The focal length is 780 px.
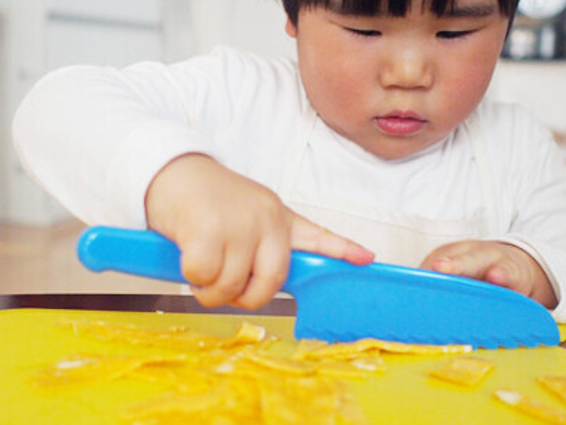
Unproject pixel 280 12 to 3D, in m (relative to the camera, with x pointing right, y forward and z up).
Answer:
(-0.02, 4.21, 1.07)

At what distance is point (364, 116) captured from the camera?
83 centimetres

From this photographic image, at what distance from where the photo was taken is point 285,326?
0.65 metres

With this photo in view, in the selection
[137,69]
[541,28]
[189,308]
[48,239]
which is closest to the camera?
[189,308]

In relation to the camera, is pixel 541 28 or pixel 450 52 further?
pixel 541 28

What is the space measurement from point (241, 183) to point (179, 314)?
16cm

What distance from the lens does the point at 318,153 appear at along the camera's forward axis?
979 millimetres

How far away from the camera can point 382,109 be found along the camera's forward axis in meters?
0.81

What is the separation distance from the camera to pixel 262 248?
543 mm

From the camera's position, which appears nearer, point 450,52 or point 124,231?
point 124,231

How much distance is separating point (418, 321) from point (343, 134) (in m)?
0.41

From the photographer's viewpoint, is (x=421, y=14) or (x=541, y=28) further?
(x=541, y=28)

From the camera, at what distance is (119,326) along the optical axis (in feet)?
1.99

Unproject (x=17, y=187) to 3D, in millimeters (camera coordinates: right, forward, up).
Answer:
(-1105, 3214, 102)

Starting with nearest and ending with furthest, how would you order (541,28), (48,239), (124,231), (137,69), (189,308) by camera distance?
(124,231)
(189,308)
(137,69)
(48,239)
(541,28)

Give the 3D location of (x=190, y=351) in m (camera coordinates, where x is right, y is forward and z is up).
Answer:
(-0.07, 0.57, -0.10)

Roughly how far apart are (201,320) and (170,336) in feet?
0.25

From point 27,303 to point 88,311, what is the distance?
55 mm

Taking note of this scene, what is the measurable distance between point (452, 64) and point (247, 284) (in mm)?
350

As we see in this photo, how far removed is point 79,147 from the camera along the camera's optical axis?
70cm

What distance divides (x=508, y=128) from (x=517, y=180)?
79mm

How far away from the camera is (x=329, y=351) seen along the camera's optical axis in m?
0.57

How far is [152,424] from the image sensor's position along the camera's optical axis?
433 mm
